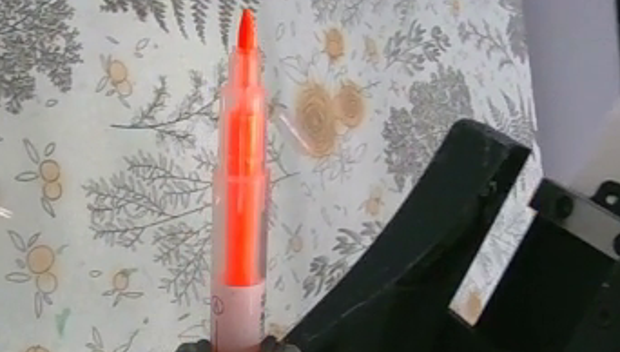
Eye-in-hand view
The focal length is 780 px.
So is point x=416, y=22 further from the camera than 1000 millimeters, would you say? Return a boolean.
False
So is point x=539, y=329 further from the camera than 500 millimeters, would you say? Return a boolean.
False
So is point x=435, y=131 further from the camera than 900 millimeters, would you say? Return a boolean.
False
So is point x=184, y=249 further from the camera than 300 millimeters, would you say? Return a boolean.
True
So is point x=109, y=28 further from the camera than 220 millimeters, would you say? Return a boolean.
True
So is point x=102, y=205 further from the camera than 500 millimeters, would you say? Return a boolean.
False
